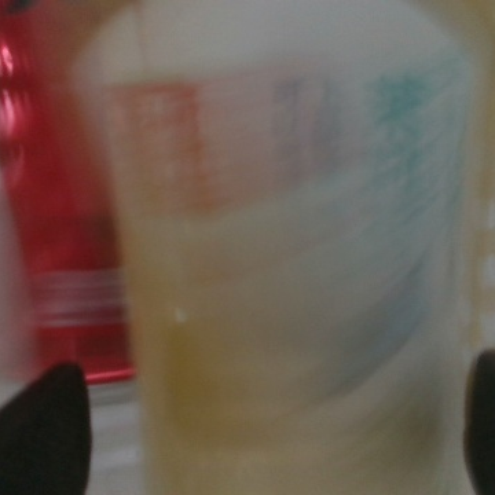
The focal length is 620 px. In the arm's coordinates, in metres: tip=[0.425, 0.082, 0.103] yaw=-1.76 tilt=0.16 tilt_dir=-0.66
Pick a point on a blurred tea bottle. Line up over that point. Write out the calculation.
Blurred tea bottle: at (290, 261)
Spot straight below the gripper: (249, 290)
Error right in the image ≈ 0.014 m
Error up in the image ≈ 0.009 m
Image right, in the arm's axes = (cos(yaw), sin(yaw)) = (cos(-1.76), sin(-1.76)) = (-0.188, -0.982)
Image up, in the arm's axes = (-sin(yaw), cos(yaw)) = (0.982, -0.188)
Move = error right × image right + error up × image up = 0.014 × (-0.188, -0.982) + 0.009 × (0.982, -0.188) = (0.006, -0.015) m
Target = tip + move = (0.425, 0.082) + (0.006, -0.015) = (0.431, 0.067) m
Distance to move = √(0.006² + (-0.015)²) = 0.016 m
Lined up already (within 0.02 m)? 0.016 < 0.02, so yes
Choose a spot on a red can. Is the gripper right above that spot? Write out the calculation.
Red can: at (43, 205)
Spot straight below the gripper: (249, 290)
Error right in the image ≈ -0.063 m
Error up in the image ≈ 0.030 m
Image right, in the arm's axes = (cos(yaw), sin(yaw)) = (cos(-1.76), sin(-1.76)) = (-0.188, -0.982)
Image up, in the arm's axes = (-sin(yaw), cos(yaw)) = (0.982, -0.188)
Move = error right × image right + error up × image up = -0.063 × (-0.188, -0.982) + 0.030 × (0.982, -0.188) = (0.041, 0.056) m
Target = tip + move = (0.425, 0.082) + (0.041, 0.056) = (0.466, 0.138) m
Distance to move = √(0.041² + 0.056²) = 0.069 m
Lined up (within 0.02 m)? 0.069 ≥ 0.02, so no
